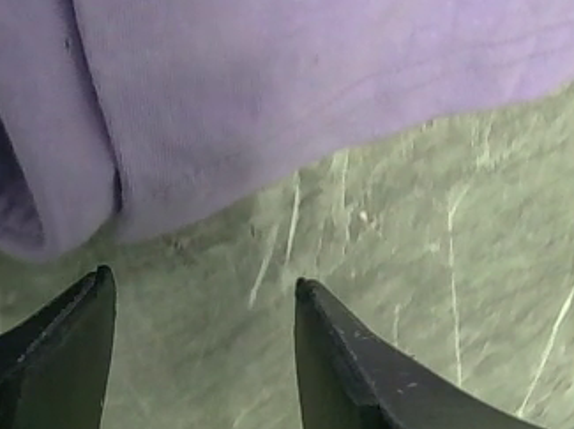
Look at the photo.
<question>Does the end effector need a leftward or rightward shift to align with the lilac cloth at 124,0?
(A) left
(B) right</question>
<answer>A</answer>
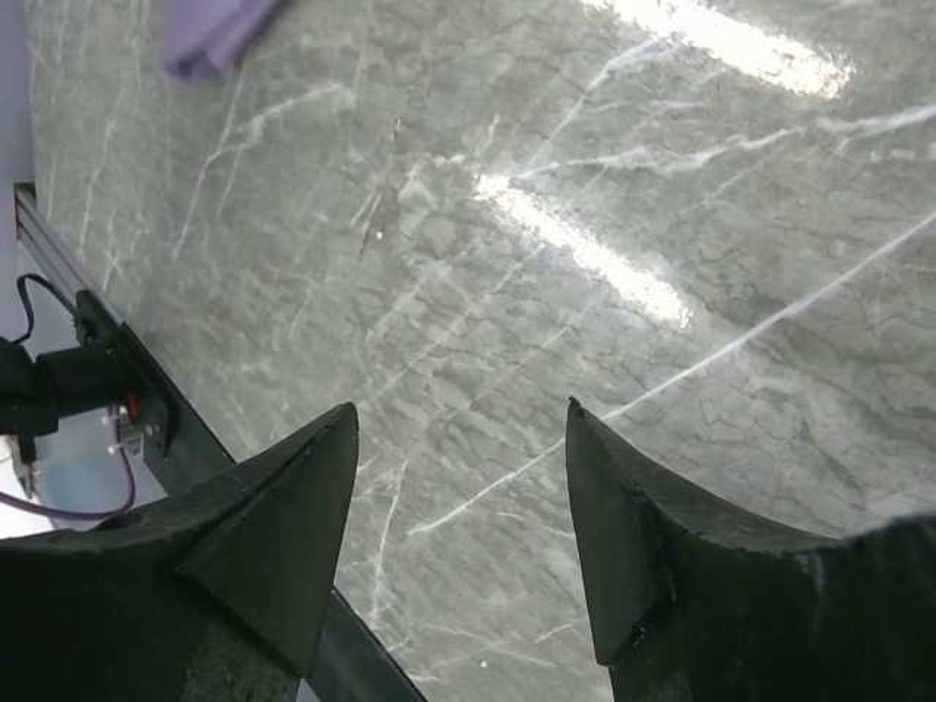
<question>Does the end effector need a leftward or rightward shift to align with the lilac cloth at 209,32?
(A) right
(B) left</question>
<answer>B</answer>
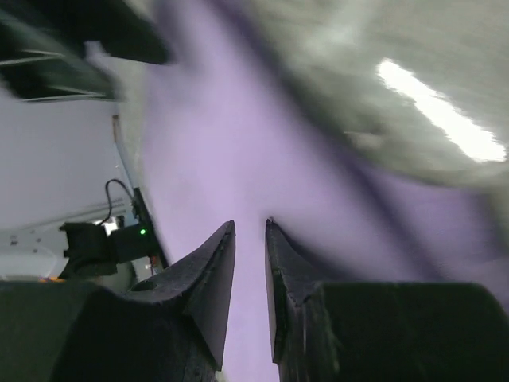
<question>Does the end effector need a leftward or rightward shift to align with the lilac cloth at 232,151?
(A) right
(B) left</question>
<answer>B</answer>
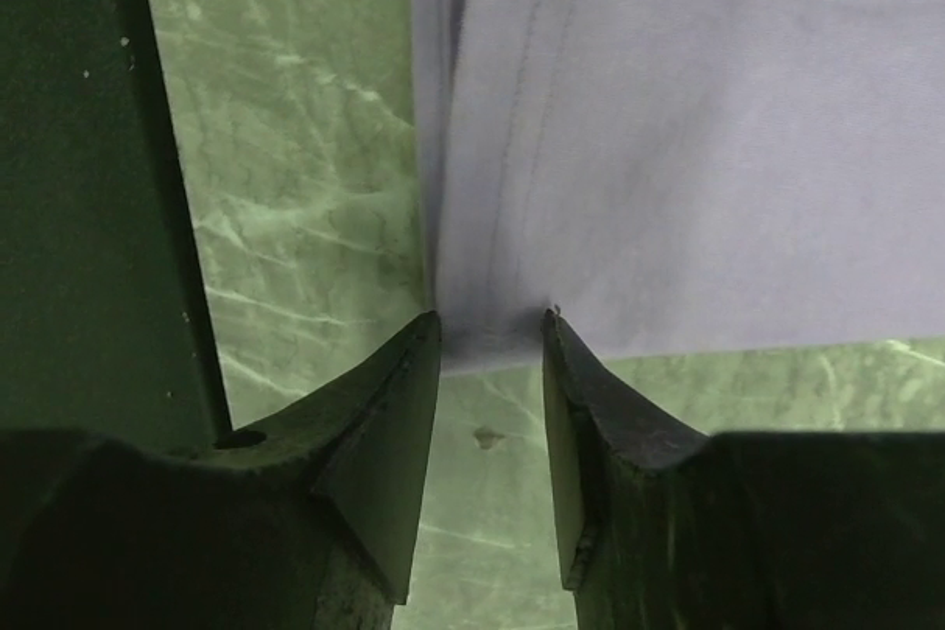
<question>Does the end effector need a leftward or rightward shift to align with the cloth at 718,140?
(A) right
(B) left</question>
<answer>A</answer>
